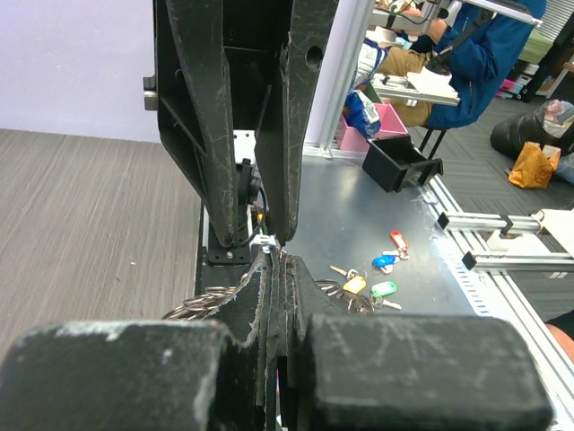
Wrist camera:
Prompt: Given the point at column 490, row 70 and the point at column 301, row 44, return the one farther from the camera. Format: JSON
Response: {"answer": "point at column 490, row 70"}

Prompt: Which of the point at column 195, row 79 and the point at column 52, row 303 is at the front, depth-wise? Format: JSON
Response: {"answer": "point at column 195, row 79"}

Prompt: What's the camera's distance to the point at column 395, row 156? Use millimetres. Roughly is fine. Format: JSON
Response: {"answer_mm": 890}

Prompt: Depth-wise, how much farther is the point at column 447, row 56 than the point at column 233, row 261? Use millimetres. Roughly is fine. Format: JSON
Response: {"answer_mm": 697}

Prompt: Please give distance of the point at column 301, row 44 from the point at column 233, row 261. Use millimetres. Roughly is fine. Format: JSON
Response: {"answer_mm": 464}

